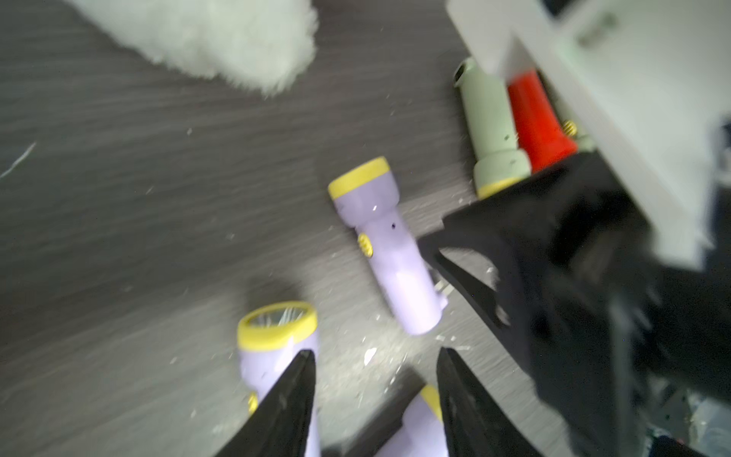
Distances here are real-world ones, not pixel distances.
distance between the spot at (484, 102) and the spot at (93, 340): 0.303 m
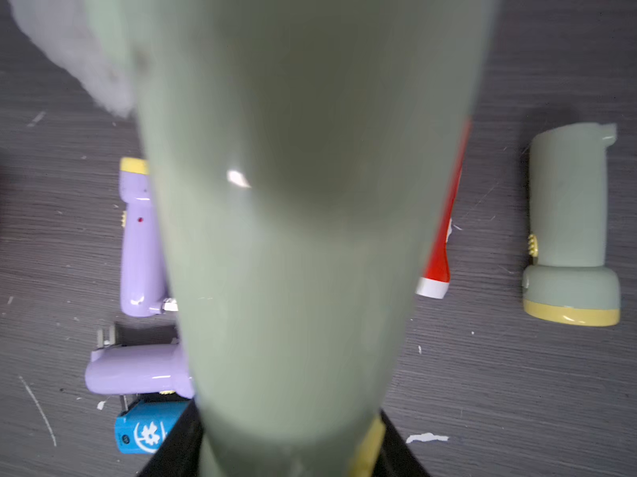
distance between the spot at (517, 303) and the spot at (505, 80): 0.159 m
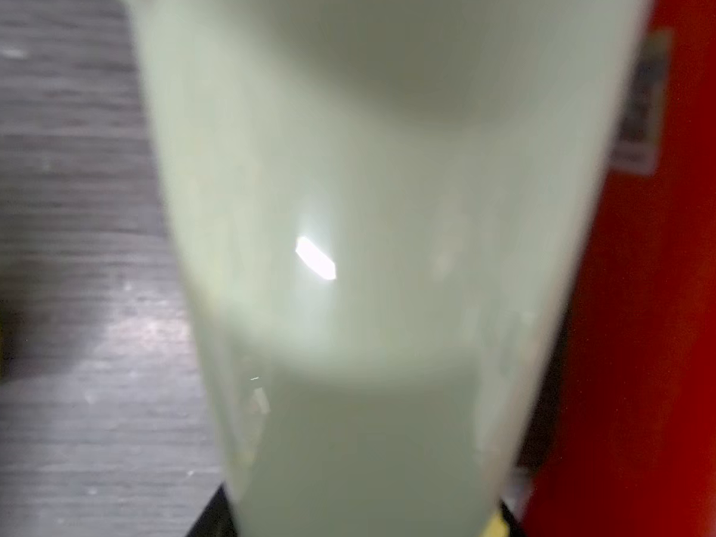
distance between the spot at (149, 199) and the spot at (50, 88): 0.022 m
